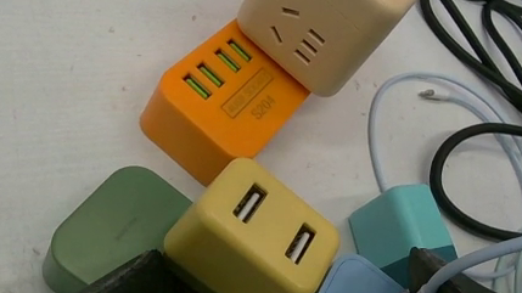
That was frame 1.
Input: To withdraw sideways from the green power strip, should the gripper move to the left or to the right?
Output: right
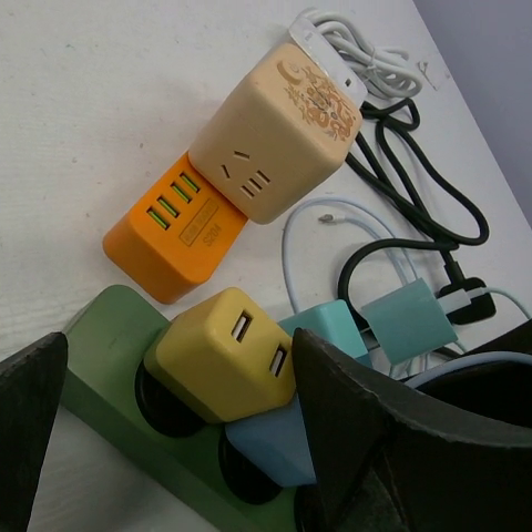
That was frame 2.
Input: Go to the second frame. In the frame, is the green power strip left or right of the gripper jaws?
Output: left
